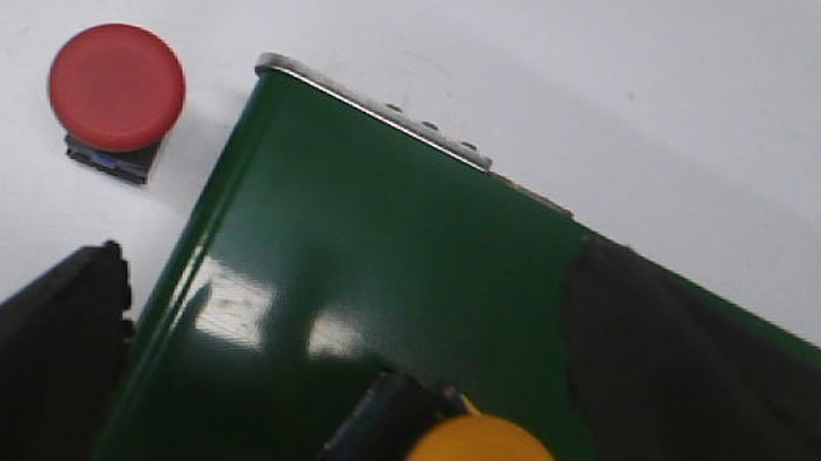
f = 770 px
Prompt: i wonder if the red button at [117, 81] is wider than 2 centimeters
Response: yes

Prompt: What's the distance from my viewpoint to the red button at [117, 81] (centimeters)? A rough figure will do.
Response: 23

